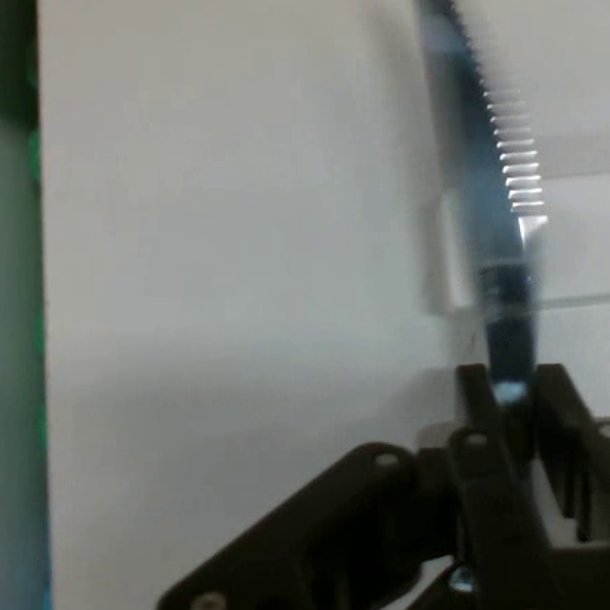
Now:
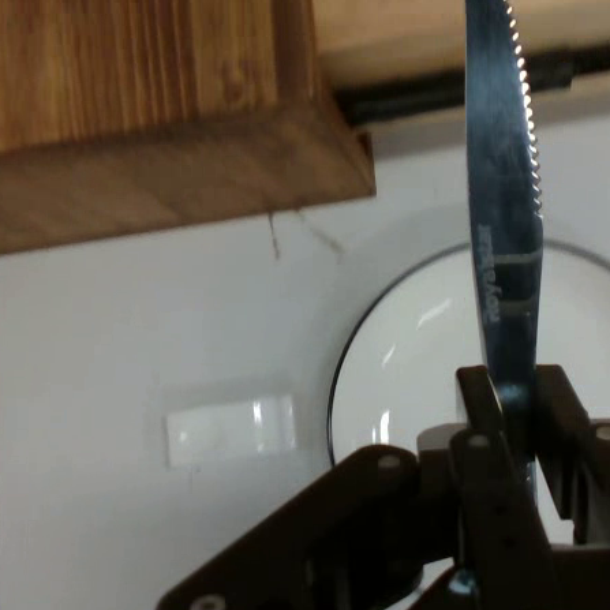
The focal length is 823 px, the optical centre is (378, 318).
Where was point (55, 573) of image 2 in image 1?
[198, 526]
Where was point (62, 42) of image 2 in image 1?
out of view
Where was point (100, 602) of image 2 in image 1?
hidden
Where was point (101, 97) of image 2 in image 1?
out of view
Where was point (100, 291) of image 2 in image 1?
out of view
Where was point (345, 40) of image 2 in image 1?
out of view
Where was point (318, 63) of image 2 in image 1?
out of view
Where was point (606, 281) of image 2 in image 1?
out of view
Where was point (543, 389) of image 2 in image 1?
on the gripper
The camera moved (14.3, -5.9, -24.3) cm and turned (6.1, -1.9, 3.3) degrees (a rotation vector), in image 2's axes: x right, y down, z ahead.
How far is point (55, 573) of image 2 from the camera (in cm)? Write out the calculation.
Same point in image 1: (198, 526)
Lens distortion: small
Corrected for the turn = (198, 526) rotated by (-6.1, 1.9, -3.3) degrees = (236, 630)
Parallax in x = 236 - 55 = 181 px
Pixels from centre = 236 - 378 = -142 px
Depth = (focal length · move right - pixels from centre · move ahead) / parallax = (823 · 14.3 - (-142) · (-24.3)) / 181 = (11768.9 - 3450.6) / 181 = 8318.3 / 181 = 46.0 cm
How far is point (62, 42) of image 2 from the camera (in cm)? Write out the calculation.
Same point in image 1: out of view, so can't triangulate
Estimated depth ≈ 35.0 cm
